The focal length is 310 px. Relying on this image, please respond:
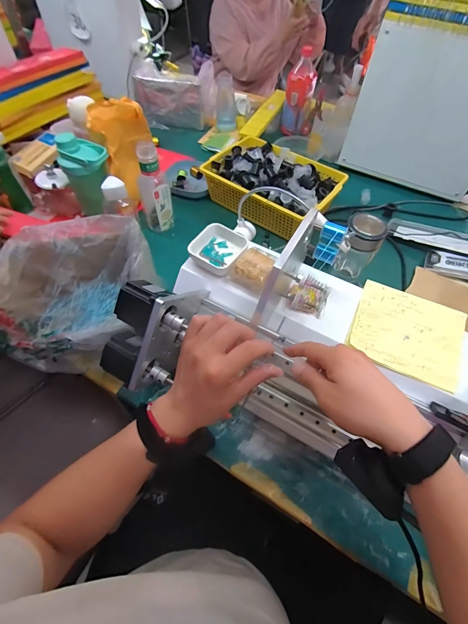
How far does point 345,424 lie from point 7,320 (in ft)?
1.73

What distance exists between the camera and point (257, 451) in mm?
504

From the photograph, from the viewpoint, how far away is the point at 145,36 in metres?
1.26

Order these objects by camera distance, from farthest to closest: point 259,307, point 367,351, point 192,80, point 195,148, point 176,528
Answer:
point 195,148
point 192,80
point 176,528
point 367,351
point 259,307

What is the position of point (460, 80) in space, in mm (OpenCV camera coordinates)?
(518, -528, 718)

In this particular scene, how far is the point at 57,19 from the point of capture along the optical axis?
123.3 cm

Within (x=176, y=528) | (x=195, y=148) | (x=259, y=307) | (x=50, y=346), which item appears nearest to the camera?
(x=259, y=307)

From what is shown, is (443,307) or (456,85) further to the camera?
(456,85)

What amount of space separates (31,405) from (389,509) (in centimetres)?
149.9

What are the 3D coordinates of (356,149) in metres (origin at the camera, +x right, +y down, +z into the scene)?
(0.365, -0.486, 0.940)

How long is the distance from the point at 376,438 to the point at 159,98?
1300 millimetres

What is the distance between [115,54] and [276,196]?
1032 millimetres

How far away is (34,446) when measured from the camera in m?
1.34

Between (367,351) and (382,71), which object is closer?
(367,351)

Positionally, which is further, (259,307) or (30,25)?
(30,25)

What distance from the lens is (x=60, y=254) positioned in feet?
1.81

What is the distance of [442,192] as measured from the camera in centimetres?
89.9

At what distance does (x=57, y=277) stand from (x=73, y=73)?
786mm

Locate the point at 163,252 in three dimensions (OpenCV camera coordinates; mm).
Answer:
(-186, -157, 825)

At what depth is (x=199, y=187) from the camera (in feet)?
3.03

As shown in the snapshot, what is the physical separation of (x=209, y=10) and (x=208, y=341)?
1761 millimetres

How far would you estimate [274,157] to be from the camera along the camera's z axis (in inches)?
32.97

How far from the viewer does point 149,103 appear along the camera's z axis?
45.39 inches
